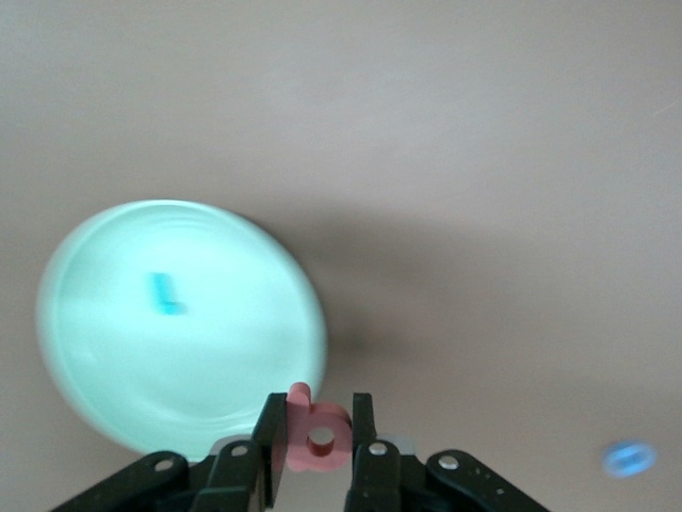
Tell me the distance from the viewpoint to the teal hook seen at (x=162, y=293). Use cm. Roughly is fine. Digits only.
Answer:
30
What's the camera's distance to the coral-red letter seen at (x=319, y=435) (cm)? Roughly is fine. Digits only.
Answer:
16
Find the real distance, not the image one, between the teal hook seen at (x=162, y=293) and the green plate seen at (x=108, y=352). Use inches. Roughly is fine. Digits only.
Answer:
3
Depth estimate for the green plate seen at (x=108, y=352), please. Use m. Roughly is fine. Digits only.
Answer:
0.31
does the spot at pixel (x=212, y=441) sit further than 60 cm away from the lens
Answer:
no
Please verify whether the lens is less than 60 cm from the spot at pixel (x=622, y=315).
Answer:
yes
